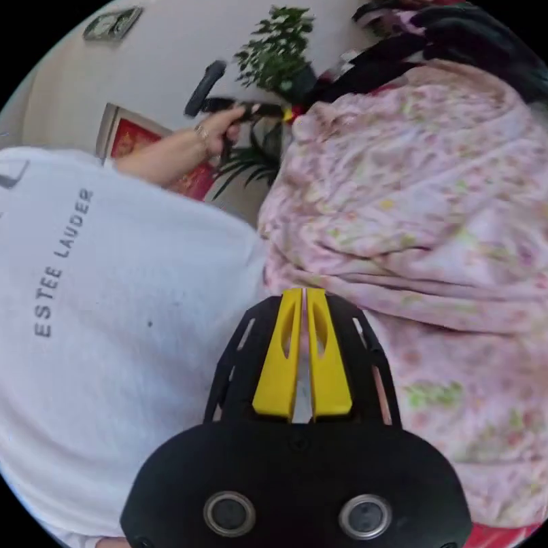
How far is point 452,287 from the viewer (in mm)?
114

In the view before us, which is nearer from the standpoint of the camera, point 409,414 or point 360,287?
point 409,414

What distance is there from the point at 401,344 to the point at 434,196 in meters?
0.165

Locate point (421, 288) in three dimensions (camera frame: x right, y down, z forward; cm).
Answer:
(12.7, 1.0, 13.5)

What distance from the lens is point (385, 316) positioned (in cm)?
15.0

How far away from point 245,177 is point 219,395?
1.456 meters

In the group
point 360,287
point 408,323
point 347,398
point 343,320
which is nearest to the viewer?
point 347,398

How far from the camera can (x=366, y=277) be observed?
0.179m

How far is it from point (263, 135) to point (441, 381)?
4.184 ft

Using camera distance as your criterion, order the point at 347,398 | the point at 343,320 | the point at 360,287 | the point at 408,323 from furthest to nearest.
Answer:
the point at 360,287 > the point at 408,323 > the point at 343,320 > the point at 347,398

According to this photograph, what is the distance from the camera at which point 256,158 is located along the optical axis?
1053 mm

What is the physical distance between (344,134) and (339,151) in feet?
0.191

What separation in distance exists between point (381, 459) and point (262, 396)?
4.4 cm

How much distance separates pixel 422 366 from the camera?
0.109 metres

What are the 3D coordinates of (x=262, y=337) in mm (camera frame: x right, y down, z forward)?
(-5, 29, 84)

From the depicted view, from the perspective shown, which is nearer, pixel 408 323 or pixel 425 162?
pixel 408 323

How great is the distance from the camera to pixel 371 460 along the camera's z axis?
30 millimetres

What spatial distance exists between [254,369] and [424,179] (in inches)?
10.44

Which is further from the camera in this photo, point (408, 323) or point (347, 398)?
point (408, 323)

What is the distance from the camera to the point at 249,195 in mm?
1398

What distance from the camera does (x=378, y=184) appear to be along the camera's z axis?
22.5 centimetres

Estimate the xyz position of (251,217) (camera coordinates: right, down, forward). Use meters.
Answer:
(-0.179, -0.451, 1.500)

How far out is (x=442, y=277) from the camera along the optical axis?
12.3cm
